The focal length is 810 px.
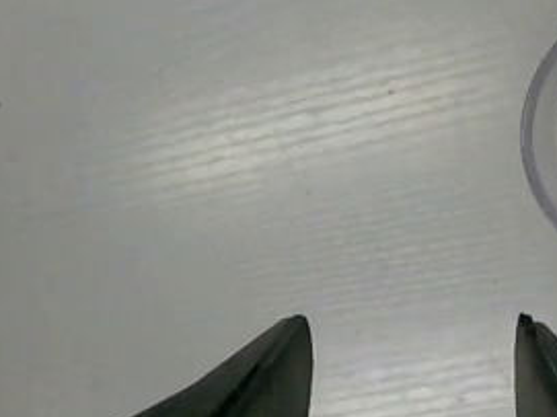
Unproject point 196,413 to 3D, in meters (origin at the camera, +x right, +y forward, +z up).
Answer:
(-0.010, 0.100, -0.025)

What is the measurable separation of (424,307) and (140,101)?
0.130m

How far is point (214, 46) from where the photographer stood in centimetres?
29.7

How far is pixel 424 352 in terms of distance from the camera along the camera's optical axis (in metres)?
0.279

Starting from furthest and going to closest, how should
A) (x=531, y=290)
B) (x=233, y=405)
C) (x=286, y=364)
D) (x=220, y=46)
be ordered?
(x=220, y=46), (x=531, y=290), (x=286, y=364), (x=233, y=405)

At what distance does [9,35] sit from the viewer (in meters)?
0.336

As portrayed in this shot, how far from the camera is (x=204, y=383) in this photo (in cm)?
11.2

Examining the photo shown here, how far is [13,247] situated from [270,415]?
0.258 m

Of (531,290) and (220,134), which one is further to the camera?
(220,134)

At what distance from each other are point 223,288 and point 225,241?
0.060 ft

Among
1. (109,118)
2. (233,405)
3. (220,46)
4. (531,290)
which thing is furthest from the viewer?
(109,118)

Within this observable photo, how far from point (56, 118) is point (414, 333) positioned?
0.529 ft

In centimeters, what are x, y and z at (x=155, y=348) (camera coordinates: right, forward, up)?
(-4.7, 33.0, -5.5)

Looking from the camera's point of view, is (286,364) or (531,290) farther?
(531,290)

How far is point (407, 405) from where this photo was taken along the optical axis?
0.285 metres

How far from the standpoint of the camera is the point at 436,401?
11.02 inches

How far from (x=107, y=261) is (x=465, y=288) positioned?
144mm

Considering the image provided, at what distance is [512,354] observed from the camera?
26.5 cm

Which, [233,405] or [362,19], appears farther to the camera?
[362,19]

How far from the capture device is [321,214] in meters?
0.289

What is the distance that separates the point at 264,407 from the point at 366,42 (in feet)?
0.598

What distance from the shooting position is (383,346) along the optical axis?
0.938 ft

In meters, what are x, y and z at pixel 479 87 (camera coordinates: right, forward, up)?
(0.065, 0.256, 0.039)
